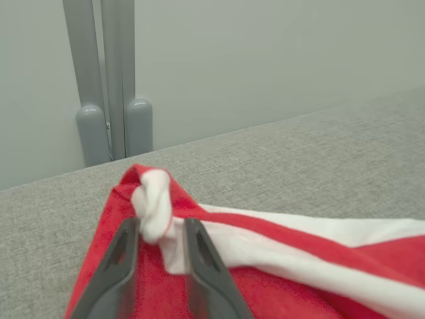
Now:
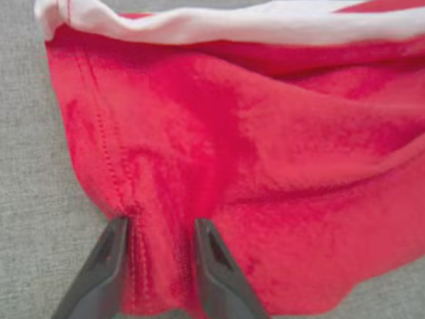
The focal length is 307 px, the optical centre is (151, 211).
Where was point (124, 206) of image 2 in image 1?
moved
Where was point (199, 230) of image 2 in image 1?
moved
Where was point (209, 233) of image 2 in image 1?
moved
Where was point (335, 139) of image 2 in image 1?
out of view
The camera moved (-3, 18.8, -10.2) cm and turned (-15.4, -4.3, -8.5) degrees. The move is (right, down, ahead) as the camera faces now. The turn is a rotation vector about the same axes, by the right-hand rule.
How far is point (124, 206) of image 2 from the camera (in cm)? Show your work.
Same point in image 1: it moved, so can't triangulate
Depth ≈ 10.7 cm
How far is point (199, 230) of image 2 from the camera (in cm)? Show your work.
Same point in image 1: it moved, so can't triangulate
Depth ≈ 9.8 cm
